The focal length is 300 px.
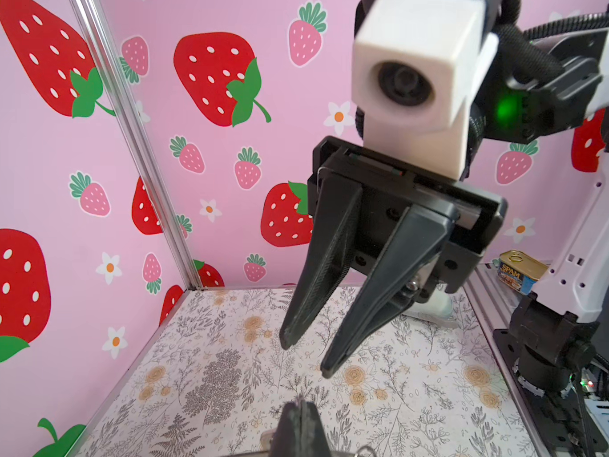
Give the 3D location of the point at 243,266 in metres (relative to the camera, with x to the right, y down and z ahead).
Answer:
(-0.179, 0.106, 0.853)

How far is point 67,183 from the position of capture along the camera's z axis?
22.11 inches

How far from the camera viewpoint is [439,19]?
0.277 feet

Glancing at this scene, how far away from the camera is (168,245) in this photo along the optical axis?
0.82 m

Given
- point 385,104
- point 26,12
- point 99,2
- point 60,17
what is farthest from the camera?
point 99,2

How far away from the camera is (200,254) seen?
859 mm

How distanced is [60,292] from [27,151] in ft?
0.76

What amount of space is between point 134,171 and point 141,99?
15.6 cm

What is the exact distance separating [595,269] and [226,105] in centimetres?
66.9

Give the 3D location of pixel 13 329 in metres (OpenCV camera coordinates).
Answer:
(-0.456, 0.148, 0.451)

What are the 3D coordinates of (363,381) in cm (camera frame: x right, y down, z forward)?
(10.4, 25.5, 51.5)

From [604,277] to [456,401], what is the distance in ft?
0.84

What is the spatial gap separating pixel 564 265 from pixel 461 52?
1.401 feet

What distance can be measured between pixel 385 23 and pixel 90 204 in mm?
688

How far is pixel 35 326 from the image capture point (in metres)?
0.48

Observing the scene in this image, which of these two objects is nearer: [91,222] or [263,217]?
[91,222]

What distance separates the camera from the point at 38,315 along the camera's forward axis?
1.600ft

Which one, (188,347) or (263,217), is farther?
(263,217)

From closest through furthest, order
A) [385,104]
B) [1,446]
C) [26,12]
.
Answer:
[385,104]
[1,446]
[26,12]

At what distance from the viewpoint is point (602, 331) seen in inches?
20.81

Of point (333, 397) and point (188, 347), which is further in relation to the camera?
point (188, 347)

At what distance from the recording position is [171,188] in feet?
2.56

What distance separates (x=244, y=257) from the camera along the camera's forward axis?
83.7 cm
